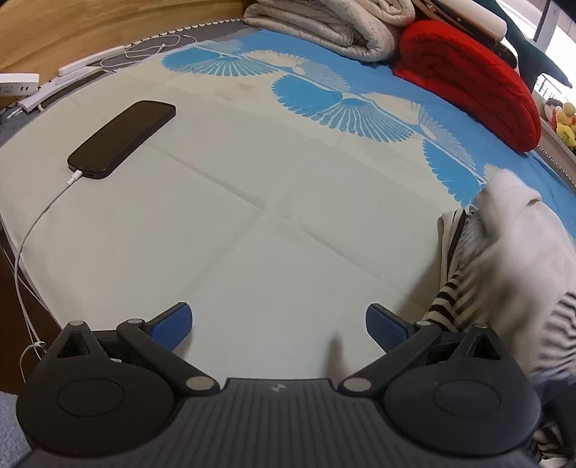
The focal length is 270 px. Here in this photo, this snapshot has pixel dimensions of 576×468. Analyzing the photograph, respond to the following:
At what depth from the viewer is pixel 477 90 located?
1.875 feet

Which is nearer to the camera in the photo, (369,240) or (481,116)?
(369,240)

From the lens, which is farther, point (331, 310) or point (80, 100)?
point (80, 100)

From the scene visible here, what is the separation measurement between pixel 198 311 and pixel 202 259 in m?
0.04

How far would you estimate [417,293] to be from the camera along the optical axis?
0.23 m

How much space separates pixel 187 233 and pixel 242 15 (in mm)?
1040

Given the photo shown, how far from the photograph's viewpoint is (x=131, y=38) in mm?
501

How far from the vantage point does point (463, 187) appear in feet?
1.20

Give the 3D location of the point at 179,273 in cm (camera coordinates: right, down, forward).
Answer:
(-8.2, 2.6, 20.1)

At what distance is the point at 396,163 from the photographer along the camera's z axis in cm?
34.9

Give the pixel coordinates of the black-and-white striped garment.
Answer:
(504, 281)

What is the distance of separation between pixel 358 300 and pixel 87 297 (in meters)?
0.23

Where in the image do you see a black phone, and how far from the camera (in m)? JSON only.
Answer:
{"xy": [122, 138], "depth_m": 0.273}

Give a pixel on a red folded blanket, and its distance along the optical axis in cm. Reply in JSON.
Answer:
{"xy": [472, 79], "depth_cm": 55.4}

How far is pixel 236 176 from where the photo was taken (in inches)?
10.80

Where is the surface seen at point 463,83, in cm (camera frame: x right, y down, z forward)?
(57.2, -49.5, 58.6)

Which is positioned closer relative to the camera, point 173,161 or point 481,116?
point 173,161

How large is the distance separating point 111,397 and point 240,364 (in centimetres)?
13.5

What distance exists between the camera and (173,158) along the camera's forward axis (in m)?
0.28

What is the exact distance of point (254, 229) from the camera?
9.39 inches

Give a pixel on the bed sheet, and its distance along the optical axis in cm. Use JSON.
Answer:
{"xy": [251, 223], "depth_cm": 24.2}
